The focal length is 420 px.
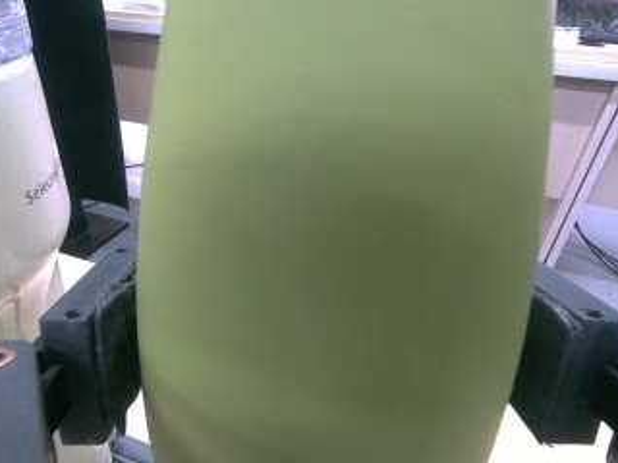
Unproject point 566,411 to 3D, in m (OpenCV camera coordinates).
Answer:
(0.044, 0.031, 0.076)

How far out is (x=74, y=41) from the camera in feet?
3.669

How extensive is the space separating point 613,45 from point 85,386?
1556 mm

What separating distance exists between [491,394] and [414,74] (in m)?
0.051

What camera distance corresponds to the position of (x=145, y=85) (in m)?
1.538

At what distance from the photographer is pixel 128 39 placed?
1466 mm

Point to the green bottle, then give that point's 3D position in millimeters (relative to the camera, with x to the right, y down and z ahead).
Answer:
[346, 220], at (5, -1, 56)

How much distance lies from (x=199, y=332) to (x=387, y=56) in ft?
0.153

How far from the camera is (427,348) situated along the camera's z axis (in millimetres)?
62

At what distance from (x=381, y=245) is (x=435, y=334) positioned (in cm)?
1.6

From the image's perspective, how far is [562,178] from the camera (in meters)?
1.315

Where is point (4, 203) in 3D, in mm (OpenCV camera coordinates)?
(-70, -6, 91)

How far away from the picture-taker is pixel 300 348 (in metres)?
0.061

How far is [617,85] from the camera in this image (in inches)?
45.26

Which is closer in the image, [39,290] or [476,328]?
[476,328]

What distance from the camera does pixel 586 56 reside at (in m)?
1.140

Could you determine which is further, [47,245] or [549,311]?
[47,245]

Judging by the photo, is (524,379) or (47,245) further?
(47,245)
